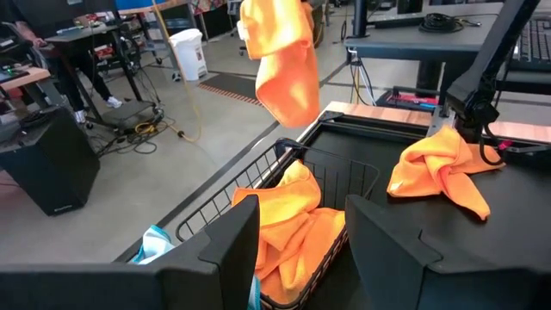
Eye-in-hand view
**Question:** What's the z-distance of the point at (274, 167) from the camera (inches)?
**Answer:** That's 27 in.

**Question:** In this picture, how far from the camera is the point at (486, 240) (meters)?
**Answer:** Roughly 0.47 m.

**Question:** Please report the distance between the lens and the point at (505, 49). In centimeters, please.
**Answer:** Maybe 53 cm.

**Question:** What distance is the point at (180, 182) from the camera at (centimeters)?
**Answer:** Around 220 cm.

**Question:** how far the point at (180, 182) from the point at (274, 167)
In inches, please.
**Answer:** My estimate is 67 in.

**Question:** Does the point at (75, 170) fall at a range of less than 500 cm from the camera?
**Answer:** Yes

